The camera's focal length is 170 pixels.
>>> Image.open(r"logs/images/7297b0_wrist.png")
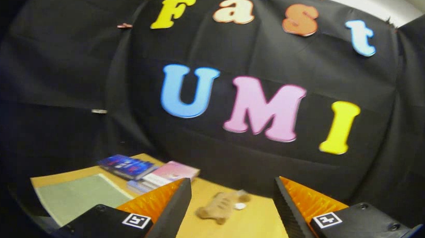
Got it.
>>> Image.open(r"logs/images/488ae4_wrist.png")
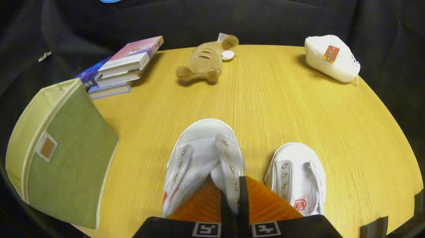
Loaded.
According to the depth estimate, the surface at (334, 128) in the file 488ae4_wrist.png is 0.285 m from the camera.
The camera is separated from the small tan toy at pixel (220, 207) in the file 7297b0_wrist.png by 0.544 m.
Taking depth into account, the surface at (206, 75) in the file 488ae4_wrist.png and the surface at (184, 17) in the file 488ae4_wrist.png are 0.396 m apart.
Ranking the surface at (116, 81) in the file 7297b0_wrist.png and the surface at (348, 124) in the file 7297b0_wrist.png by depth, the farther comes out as the surface at (116, 81) in the file 7297b0_wrist.png.
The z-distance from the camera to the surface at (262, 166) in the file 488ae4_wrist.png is 0.261 m.
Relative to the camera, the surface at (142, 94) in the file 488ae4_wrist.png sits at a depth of 0.454 m.
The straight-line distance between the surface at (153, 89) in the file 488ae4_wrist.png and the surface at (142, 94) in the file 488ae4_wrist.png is 0.037 m.
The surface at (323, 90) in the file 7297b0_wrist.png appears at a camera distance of 0.680 m.
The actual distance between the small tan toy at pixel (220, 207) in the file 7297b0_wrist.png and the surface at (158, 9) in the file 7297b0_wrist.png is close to 1.415 m.
